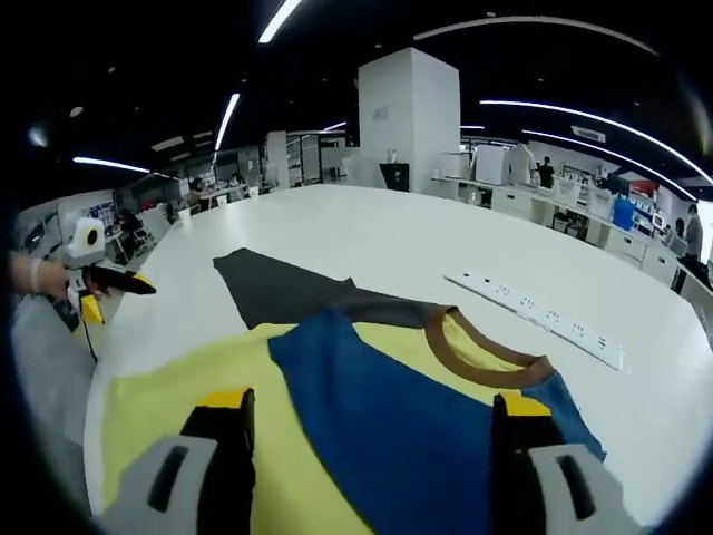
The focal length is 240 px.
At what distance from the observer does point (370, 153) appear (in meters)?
2.765

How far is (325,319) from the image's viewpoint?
249 millimetres

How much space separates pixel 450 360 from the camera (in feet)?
0.644

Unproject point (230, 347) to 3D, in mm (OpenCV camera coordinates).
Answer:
(-146, 68, 208)

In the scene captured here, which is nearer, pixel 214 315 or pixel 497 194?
pixel 214 315

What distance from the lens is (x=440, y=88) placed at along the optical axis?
2080mm

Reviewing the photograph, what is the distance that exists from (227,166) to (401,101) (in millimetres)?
4827

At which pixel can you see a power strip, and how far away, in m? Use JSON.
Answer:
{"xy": [546, 318], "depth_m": 0.243}

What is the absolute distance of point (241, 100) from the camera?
309.7 centimetres

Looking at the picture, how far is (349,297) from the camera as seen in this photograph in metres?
0.296

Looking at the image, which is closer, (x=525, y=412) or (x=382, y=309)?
(x=525, y=412)

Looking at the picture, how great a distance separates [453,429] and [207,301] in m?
0.352

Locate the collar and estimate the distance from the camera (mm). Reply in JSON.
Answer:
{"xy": [490, 353], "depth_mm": 200}

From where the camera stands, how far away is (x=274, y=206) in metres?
0.920

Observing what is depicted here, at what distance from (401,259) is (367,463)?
331 mm

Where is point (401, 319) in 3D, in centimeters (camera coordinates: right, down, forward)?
(3.5, 4.1, 25.4)

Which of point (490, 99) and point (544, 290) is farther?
point (490, 99)

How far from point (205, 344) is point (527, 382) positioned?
1.089ft

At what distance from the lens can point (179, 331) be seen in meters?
0.231
